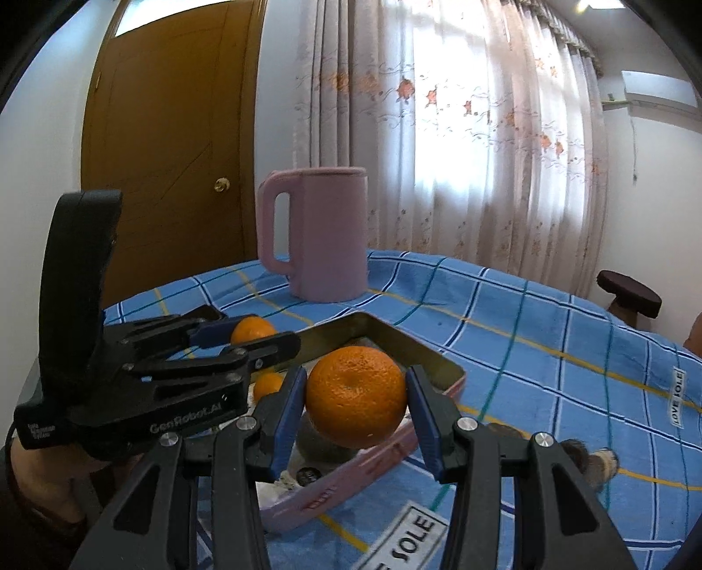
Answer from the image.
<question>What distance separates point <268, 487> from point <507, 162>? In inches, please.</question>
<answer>about 58.4 in</answer>
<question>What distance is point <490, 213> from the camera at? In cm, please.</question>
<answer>about 121.7 cm</answer>
